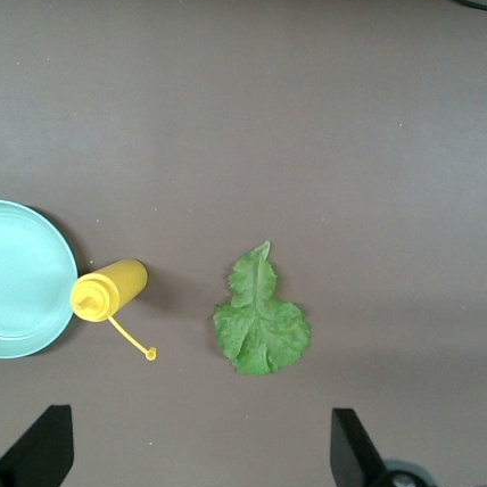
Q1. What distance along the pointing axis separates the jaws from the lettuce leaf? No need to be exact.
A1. 0.38 m.

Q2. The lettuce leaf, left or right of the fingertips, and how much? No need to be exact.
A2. Right by 0.05 m.

